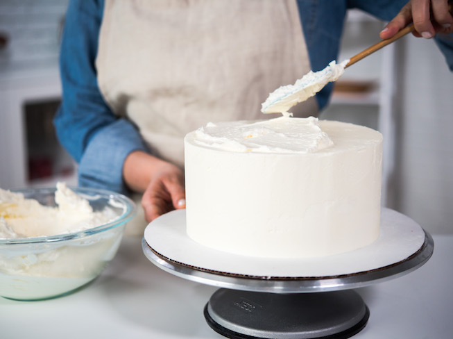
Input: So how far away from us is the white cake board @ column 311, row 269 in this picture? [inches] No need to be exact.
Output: About 31 inches.
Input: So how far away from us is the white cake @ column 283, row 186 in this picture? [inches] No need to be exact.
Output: About 32 inches.
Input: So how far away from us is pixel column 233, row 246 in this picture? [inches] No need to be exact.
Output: About 33 inches.
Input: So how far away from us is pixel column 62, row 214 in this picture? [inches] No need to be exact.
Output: About 39 inches.
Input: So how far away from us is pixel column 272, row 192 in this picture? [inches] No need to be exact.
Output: About 32 inches.
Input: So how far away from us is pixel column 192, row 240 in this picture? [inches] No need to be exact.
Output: About 34 inches.
